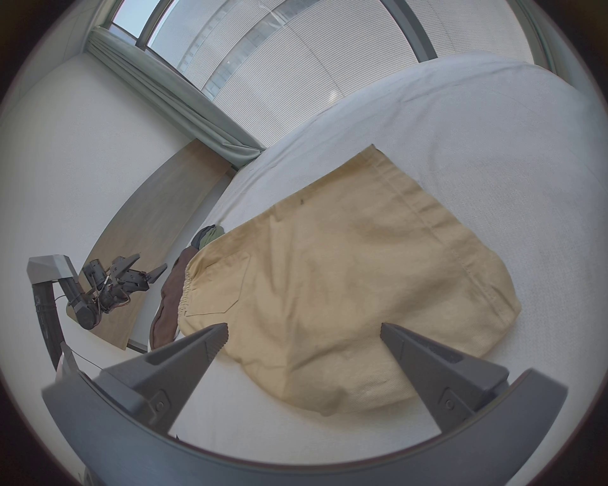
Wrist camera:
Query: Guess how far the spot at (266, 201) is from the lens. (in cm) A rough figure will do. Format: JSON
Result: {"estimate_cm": 40}
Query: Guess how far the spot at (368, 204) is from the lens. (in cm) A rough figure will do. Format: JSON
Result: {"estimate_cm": 17}
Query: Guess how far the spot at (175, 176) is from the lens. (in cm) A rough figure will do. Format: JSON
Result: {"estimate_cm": 90}
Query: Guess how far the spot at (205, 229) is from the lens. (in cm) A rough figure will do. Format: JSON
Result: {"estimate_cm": 56}
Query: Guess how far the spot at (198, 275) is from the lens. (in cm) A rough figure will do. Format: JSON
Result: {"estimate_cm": 33}
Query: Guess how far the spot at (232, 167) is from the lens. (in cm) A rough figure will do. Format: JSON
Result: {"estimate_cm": 127}
